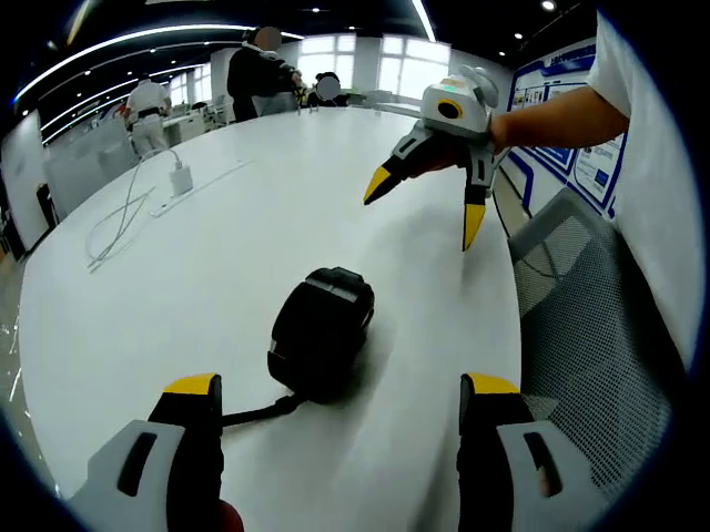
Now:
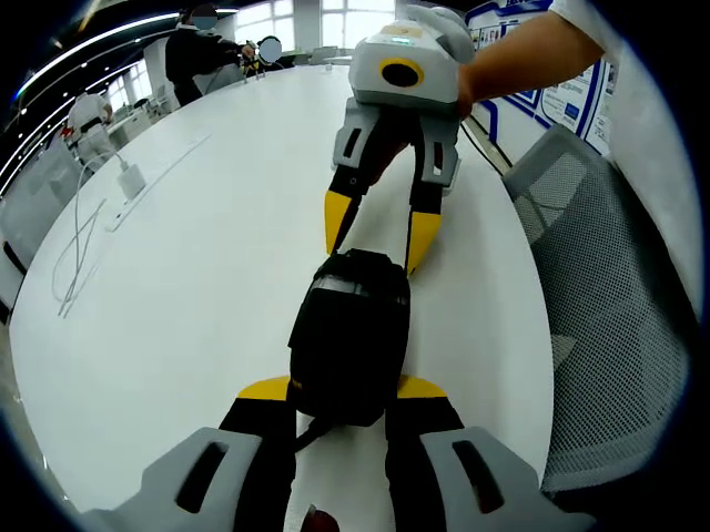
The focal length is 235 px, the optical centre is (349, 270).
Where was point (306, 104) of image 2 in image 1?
[349, 147]
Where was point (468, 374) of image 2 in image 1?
[429, 396]
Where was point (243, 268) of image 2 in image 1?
[265, 273]
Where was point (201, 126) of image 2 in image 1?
[253, 146]
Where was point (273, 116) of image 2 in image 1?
[318, 153]
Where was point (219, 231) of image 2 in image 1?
[252, 240]
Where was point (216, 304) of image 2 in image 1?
[236, 294]
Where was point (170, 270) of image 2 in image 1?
[204, 260]
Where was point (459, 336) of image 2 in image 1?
[428, 363]
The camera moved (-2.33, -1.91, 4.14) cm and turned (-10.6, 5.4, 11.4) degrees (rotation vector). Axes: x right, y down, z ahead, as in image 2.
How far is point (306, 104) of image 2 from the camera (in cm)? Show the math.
In image 1: (349, 147)
Lens distortion: too large to triangulate
Depth ≈ 49.4 cm
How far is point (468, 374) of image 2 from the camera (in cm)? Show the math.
In image 1: (429, 396)
Lens distortion: too large to triangulate
Depth ≈ 14.7 cm
